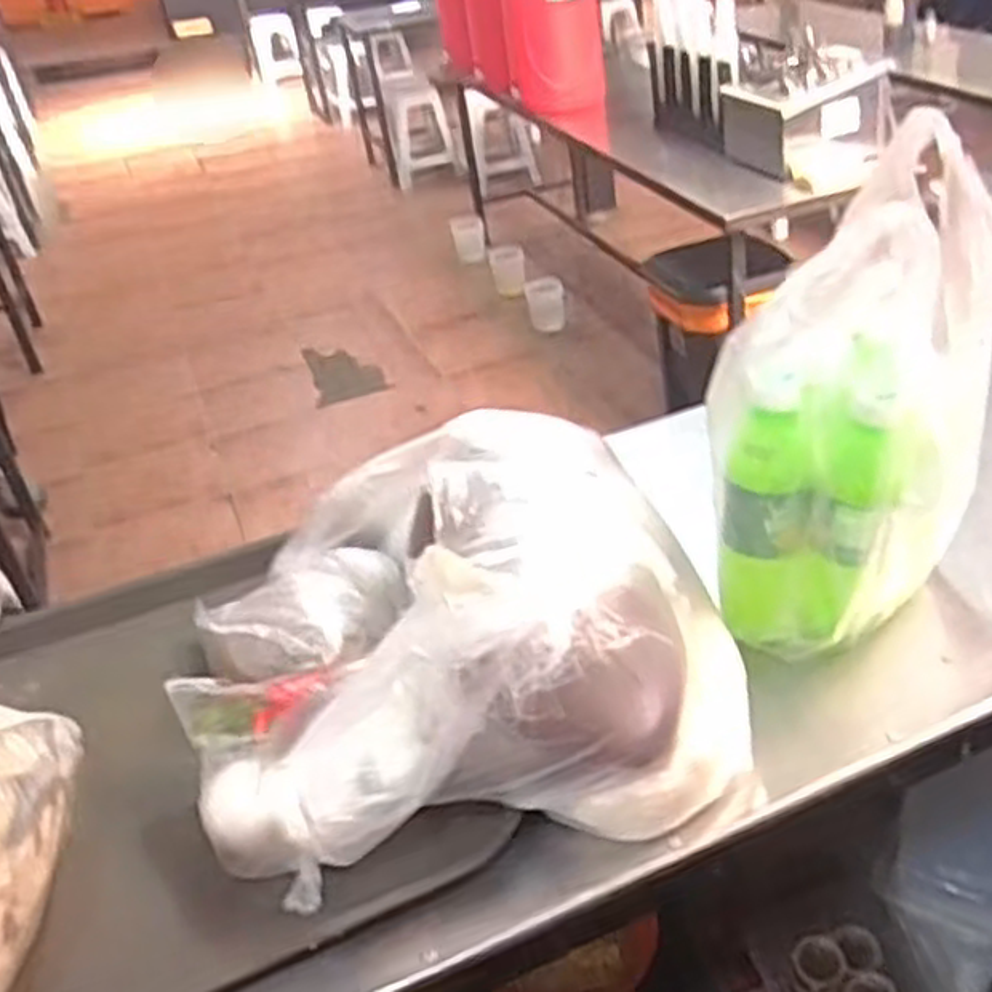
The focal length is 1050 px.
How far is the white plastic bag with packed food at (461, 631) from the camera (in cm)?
60.2
